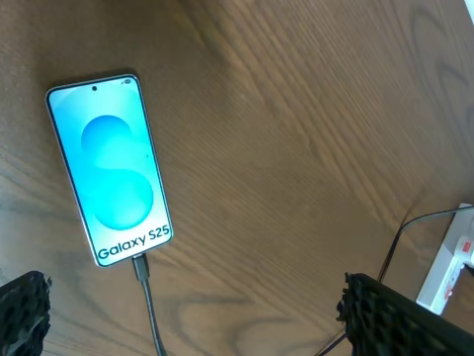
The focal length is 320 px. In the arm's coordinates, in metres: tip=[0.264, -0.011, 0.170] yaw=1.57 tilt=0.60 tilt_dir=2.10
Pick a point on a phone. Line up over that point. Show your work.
Phone: at (98, 114)
Going straight down, the gripper lands at: (77, 189)
Offset right in the picture ~ 0.017 m
Offset up in the picture ~ 0.055 m
Picture right, in the arm's axes = (cos(yaw), sin(yaw)) = (cos(1.57), sin(1.57)) = (0.001, 1.000)
Picture up, in the arm's axes = (-sin(yaw), cos(yaw)) = (-1.000, 0.001)
Move = offset right * picture right + offset up * picture up = 0.017 * (0.001, 1.000) + 0.055 * (-1.000, 0.001) = (-0.055, 0.017) m
New position = tip + move = (0.264, -0.011) + (-0.055, 0.017) = (0.209, 0.006) m
Length of the move = sqrt((-0.055)**2 + 0.017**2) = 0.058 m
Lined up already (within 0.02 m)? 0.058 >= 0.02, so no
